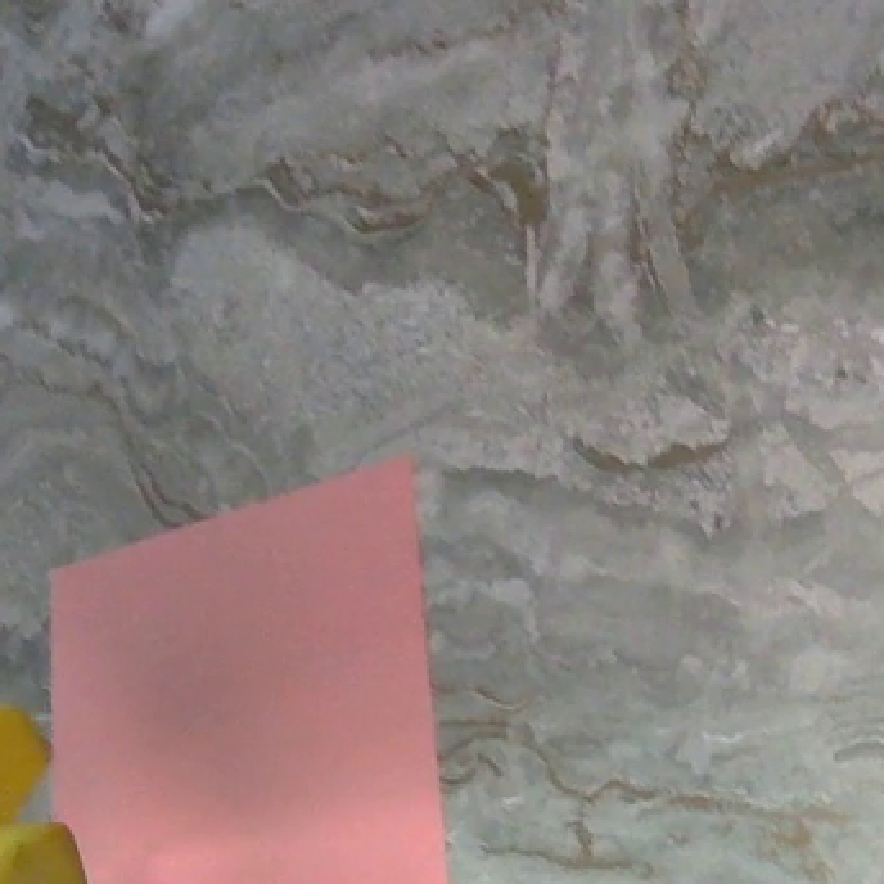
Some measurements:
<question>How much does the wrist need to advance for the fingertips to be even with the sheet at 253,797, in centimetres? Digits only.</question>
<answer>15.9</answer>
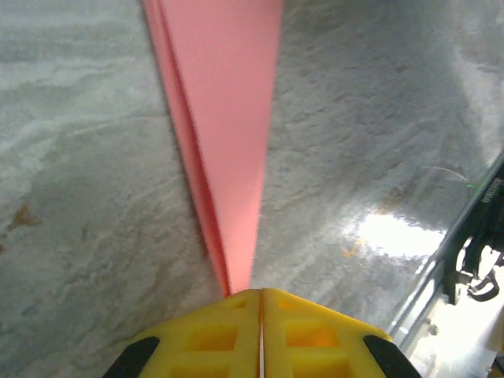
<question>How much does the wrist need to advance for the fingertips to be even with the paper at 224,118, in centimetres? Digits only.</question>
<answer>1.5</answer>
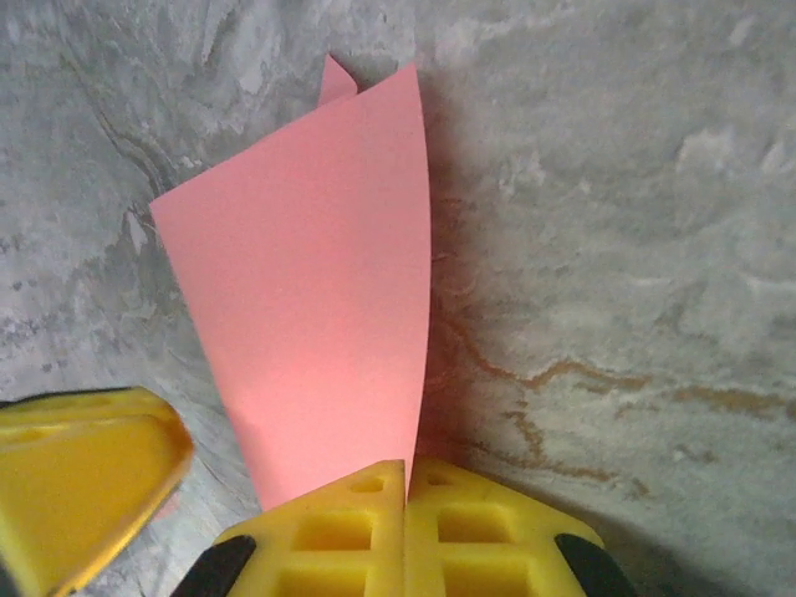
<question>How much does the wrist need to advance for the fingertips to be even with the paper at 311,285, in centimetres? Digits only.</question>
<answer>3.0</answer>
